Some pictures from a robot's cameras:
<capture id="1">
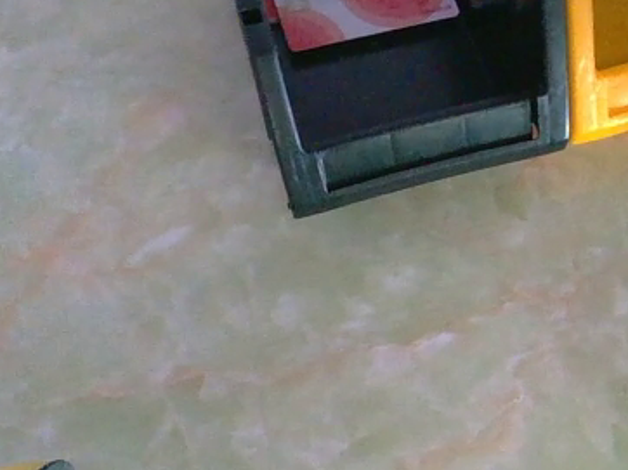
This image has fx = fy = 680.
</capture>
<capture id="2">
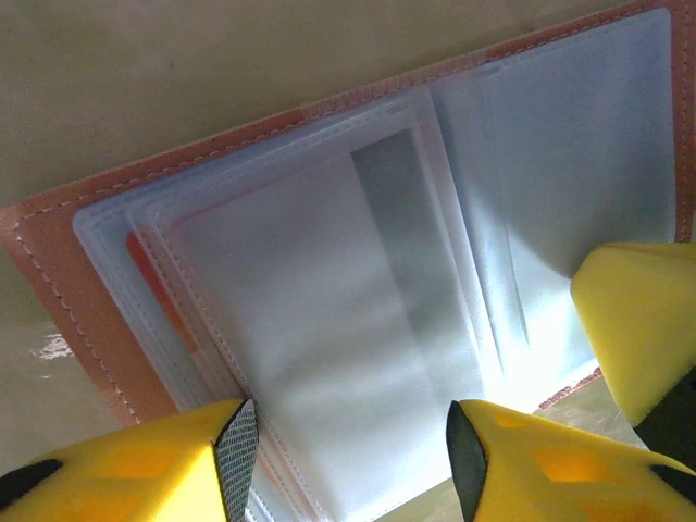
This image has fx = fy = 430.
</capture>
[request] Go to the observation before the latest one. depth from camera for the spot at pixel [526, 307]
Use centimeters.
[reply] 28.1 cm.
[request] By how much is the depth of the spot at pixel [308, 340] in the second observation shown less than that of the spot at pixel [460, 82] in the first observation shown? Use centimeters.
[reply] 21.8 cm.
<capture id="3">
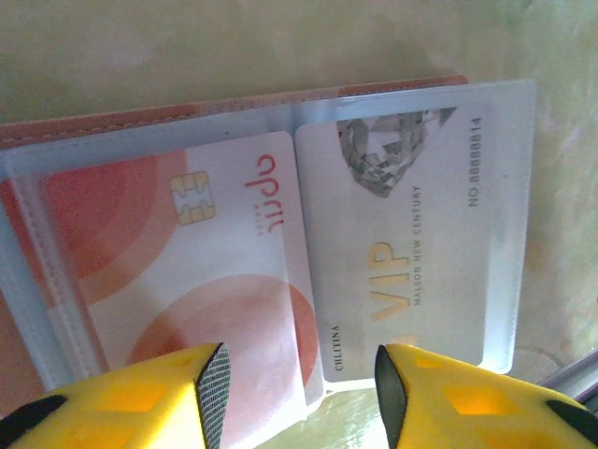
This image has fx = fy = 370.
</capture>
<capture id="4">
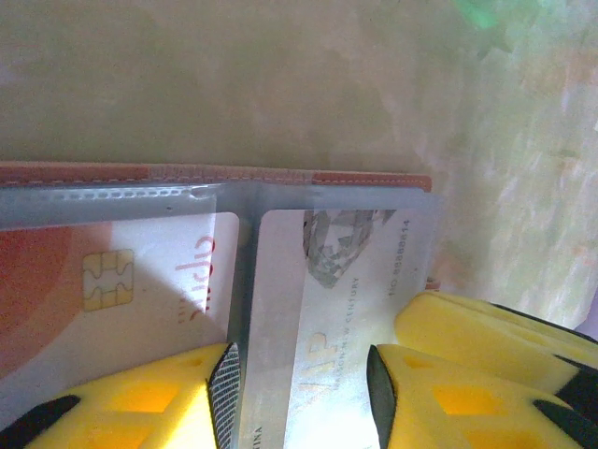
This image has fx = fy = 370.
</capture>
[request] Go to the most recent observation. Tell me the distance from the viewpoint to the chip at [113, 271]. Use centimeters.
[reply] 6.6 cm.
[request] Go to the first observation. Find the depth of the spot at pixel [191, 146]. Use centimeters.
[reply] 32.1 cm.
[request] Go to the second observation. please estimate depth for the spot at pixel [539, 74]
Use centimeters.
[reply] 9.3 cm.
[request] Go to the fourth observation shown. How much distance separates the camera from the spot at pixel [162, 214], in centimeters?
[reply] 7.1 cm.
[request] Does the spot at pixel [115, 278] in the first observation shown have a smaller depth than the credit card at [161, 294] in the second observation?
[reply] No.
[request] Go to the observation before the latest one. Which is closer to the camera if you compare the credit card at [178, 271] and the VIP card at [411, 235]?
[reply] The credit card.
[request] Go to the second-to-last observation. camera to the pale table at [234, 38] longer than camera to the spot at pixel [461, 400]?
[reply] Yes.
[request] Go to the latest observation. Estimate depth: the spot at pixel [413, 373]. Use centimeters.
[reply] 7.2 cm.
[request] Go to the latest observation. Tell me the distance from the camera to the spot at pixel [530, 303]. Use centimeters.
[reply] 28.4 cm.
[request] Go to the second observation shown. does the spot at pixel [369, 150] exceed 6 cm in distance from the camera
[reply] Yes.
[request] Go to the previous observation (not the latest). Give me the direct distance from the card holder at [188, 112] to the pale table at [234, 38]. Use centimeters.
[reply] 2.3 cm.
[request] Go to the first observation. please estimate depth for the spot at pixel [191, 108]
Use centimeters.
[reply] 32.9 cm.
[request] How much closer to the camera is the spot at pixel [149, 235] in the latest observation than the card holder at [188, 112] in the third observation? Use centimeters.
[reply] 2.1 cm.
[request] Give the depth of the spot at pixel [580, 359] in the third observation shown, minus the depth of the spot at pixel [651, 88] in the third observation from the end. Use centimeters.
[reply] 17.2 cm.
